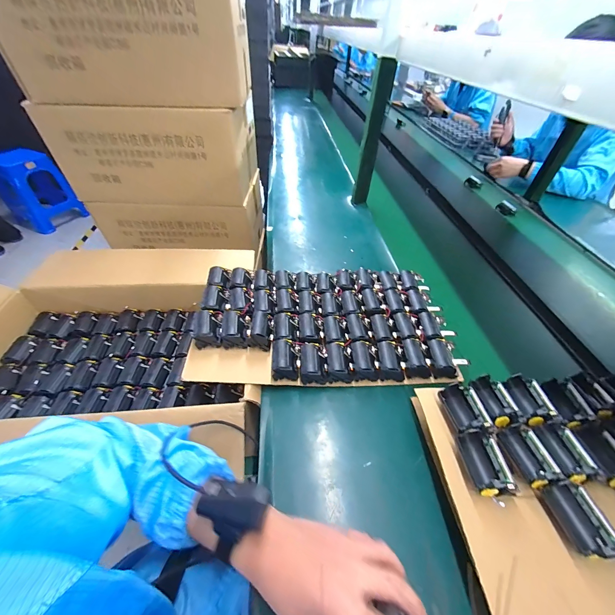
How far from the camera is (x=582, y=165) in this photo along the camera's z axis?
1132 millimetres

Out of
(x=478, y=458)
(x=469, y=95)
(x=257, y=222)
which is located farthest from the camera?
(x=469, y=95)

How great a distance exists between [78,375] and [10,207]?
203.3 cm

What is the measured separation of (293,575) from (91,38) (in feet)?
3.258

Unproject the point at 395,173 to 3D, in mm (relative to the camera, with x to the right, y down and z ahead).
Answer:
(465, -709, 1486)

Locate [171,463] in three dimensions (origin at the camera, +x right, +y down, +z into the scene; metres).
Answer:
(-0.156, 0.179, 0.322)

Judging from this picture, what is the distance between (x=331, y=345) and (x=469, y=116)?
216.5cm

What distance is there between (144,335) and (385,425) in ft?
1.834

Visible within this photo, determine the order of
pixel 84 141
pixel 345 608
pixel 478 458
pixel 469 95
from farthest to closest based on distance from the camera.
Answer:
pixel 469 95
pixel 84 141
pixel 478 458
pixel 345 608

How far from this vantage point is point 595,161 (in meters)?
1.109

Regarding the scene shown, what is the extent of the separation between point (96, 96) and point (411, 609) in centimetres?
108.0

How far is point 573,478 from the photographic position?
35.4 centimetres

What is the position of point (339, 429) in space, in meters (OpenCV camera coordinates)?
(0.055, 0.211, 0.484)

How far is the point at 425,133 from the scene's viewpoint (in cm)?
174.5

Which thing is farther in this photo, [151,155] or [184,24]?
[151,155]

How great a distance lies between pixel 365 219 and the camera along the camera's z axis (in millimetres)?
942

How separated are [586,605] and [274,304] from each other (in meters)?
0.571

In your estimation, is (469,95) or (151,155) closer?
(151,155)

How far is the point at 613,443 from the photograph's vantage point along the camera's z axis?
1.284 ft

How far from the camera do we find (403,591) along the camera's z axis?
0.273 metres

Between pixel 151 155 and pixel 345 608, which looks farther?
pixel 151 155

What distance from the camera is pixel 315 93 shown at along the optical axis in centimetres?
223.0

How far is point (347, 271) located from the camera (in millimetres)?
683
